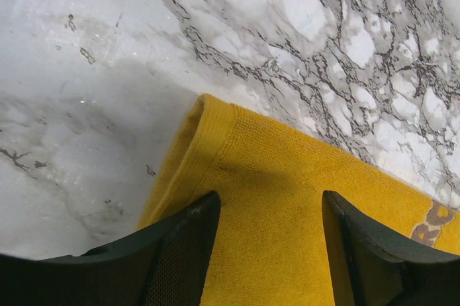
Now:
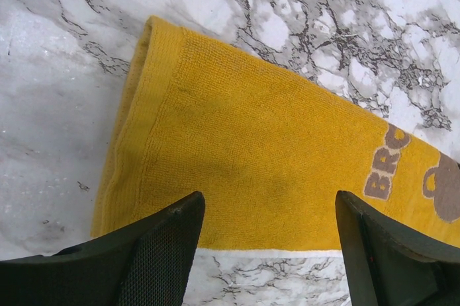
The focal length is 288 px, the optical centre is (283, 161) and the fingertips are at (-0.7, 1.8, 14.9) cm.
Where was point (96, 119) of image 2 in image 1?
[178, 105]
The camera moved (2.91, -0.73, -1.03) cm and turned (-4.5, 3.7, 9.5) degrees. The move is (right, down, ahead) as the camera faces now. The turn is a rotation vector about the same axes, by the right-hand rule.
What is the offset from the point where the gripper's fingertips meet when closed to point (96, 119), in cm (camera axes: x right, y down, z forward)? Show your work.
Match in image 1: (178, 105)
Lens distortion: small
With the camera's turn undone = (178, 105) rotated by (4.5, -3.7, -9.5) degrees = (144, 100)
Shift in x = 144 - 96 = 48 px
Pixels from centre = 144 - 283 = -139 px
Depth = (focal length * move right - pixels from centre * move ahead) / shift = (288 * 2.91 - (-139) * (-1.03)) / 48 = (838.08 - 143.17) / 48 = 694.91 / 48 = 14.5 cm
Right of the camera = (x - centre x) * depth / focal length = (96 - 283) * 14.5 / 288 = -9.4 cm
Down from the camera = (y - centre y) * depth / focal length = (119 - 161) * 14.5 / 288 = -2.1 cm
From the fingertips = (right, down, depth) - fingertips = (-9.4, -2.1, 14.5) - (-0.7, 1.8, 14.9) = (-8.7, -3.9, -0.4) cm
Would closing now pinch that exact spot? no
